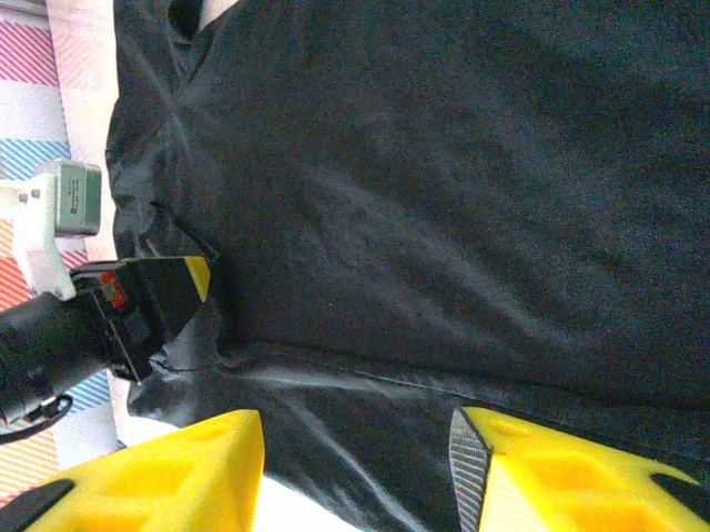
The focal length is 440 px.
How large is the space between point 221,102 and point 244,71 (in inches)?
1.51

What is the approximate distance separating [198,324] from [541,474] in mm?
377

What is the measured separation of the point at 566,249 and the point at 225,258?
0.261m

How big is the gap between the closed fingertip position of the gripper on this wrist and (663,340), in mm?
133

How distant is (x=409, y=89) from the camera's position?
22.1 centimetres

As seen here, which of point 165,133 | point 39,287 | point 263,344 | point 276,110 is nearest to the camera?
point 39,287

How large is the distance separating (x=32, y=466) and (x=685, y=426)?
2.720ft

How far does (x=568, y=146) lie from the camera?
174mm

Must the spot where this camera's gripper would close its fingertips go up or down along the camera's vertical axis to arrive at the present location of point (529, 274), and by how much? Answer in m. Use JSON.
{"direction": "up", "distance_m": 0.032}

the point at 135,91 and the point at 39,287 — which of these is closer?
the point at 39,287

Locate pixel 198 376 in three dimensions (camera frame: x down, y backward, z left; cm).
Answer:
(10.6, -42.5, 14.8)

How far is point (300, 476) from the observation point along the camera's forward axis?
0.331 m

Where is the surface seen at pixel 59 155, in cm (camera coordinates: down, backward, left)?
(-17.9, -69.1, 46.5)

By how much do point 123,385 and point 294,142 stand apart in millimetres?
526

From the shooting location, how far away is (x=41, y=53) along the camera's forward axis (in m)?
0.676

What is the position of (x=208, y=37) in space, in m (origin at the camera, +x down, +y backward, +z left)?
(-0.181, -0.339, 0.111)

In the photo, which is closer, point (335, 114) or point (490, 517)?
point (490, 517)

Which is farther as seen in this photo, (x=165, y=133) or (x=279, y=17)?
(x=165, y=133)

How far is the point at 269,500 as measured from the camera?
385 millimetres

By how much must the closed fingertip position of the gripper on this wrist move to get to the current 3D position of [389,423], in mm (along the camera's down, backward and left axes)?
(58, -165, -22)

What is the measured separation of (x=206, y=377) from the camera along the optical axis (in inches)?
16.22

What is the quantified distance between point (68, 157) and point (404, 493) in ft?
2.398

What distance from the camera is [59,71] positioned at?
629mm

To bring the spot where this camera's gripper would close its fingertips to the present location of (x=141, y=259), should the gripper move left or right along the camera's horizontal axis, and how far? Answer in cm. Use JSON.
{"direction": "left", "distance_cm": 13.1}

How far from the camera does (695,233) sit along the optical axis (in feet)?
0.491

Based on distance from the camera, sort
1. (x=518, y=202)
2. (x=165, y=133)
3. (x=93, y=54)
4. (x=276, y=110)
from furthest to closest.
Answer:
(x=93, y=54), (x=165, y=133), (x=276, y=110), (x=518, y=202)

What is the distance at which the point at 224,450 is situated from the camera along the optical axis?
7.1 cm
